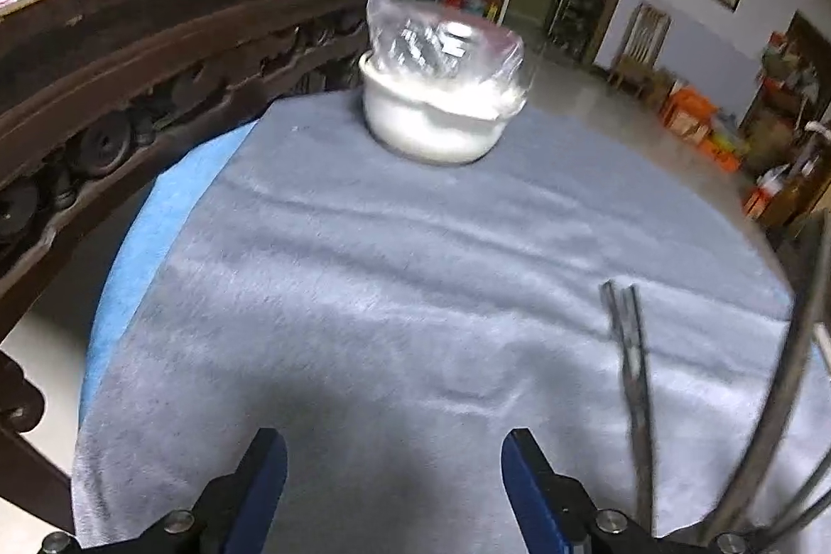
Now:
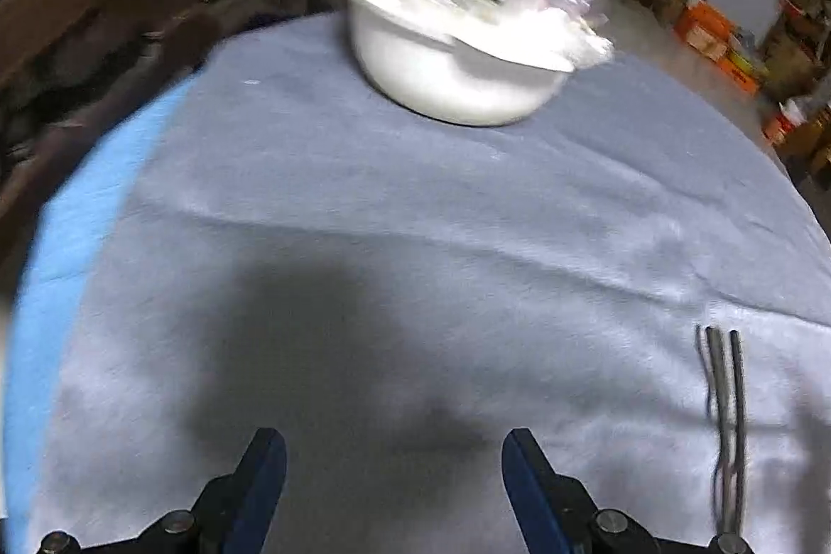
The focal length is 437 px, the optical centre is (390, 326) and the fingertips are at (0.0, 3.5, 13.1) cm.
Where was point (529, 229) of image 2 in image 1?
[469, 219]
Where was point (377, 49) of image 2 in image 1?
[378, 111]
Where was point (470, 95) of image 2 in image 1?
[436, 140]
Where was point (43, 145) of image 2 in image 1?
[154, 142]
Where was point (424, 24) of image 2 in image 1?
[406, 93]
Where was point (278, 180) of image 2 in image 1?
[310, 183]
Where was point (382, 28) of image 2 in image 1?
[381, 97]
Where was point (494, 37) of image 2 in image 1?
[450, 101]
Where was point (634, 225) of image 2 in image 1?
[552, 224]
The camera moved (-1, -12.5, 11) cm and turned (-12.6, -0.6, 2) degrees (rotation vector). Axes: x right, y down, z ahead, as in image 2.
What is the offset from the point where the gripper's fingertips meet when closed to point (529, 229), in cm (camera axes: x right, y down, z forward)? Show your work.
In image 1: (469, 219)
Lens distortion: small
With the camera's turn undone = (469, 219) rotated by (12.6, 0.6, -2) degrees = (475, 106)
Disparity in y = 106 - 229 = -123 px
Pixels from centre = 106 - 326 = -220 px
Depth = (focal length × move down - pixels from centre × move ahead) / disparity = (437 × (-12.5) - (-220) × 11) / (-123) = (-5462.5 - (-2420)) / (-123) = -3042.5 / (-123) = 24.7 cm
Right of the camera ≈ 8.3 cm
Down from the camera ≈ -5.8 cm
From the fingertips = (right, down, depth) - fingertips = (8.3, -5.8, 24.7) - (0.0, 3.5, 13.1) = (8.3, -9.3, 11.6) cm
If I closed now, would that point be between the fingertips? no
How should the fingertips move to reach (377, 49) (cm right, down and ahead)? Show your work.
In image 1: (378, 111)
Lens distortion: too large to triangulate
Depth by eye ≈ 24.5 cm
Right of the camera ≈ -0.9 cm
Down from the camera ≈ -18.2 cm
From the fingertips = (right, down, depth) - fingertips = (-0.9, -18.2, 24.5) - (0.0, 3.5, 13.1) = (-0.9, -21.7, 11.4) cm
If I closed now, would that point be between the fingertips? no
